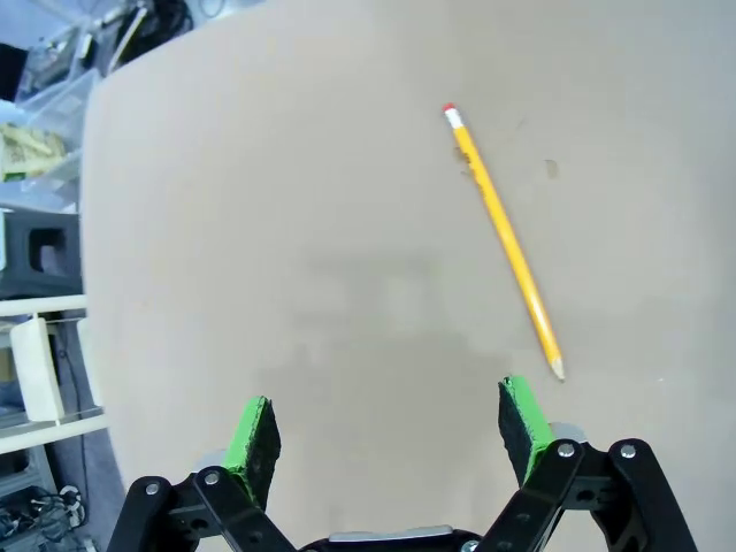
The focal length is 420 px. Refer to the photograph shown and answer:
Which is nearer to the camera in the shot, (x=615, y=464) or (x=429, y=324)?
(x=615, y=464)

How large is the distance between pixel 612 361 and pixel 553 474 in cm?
17.0

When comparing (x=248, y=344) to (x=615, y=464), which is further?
(x=248, y=344)

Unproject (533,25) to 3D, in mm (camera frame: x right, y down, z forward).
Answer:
(113, -174, 231)

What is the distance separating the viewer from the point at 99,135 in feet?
1.001

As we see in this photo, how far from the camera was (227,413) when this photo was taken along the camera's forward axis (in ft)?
0.886

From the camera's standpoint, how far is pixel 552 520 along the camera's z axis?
73 millimetres

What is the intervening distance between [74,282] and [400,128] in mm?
1488

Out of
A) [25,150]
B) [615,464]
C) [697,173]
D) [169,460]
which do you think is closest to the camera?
[615,464]

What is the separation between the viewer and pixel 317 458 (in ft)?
0.838

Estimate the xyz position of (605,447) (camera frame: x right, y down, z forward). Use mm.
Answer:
(150, 104, 217)

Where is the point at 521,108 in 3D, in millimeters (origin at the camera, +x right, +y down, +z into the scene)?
(97, -108, 233)

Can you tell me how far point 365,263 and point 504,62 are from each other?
0.160 m

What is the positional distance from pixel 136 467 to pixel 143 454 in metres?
0.018

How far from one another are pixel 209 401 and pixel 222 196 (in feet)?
0.475

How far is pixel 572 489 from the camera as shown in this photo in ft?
0.286

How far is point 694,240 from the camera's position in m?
0.207

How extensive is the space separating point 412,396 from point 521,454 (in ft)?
0.452

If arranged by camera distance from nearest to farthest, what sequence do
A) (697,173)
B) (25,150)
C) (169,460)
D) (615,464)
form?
(615,464), (697,173), (169,460), (25,150)

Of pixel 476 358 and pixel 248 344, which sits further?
pixel 248 344

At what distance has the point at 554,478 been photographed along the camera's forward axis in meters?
0.082

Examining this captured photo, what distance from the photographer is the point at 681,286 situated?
20.9 centimetres

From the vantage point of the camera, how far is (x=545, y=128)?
0.230 meters
